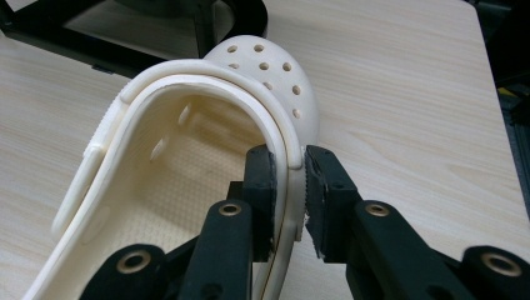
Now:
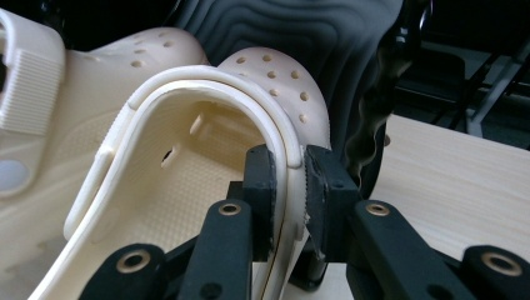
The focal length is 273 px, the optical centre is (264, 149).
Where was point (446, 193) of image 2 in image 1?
[370, 31]
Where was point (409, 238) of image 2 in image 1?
on the gripper
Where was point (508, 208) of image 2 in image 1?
[426, 42]
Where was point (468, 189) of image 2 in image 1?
[392, 29]
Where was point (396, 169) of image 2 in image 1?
[323, 15]
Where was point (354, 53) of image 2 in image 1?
out of view
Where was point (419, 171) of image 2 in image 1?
[346, 16]
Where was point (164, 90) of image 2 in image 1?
moved
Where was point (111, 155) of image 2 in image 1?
moved
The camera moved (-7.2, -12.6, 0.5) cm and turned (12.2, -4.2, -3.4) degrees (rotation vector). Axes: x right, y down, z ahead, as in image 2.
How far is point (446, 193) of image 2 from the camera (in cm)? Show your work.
In image 1: (370, 31)
Lens distortion: small
Corrected for the turn = (370, 31) rotated by (-12.2, 4.2, 3.4) degrees = (391, 99)
Shift in y = 99 - 193 = -94 px
Pixels from centre = 99 - 149 = -50 px
Depth = (focal length · move down - pixels from centre · move ahead) / shift = (273 · (-12.6) - (-50) · 0.5) / (-94) = (-3439.8 - (-25)) / (-94) = -3414.8 / (-94) = 36.3 cm
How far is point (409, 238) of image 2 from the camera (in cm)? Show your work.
In image 1: it moves with the camera, so can't triangulate
Depth by eye ≈ 6.0 cm
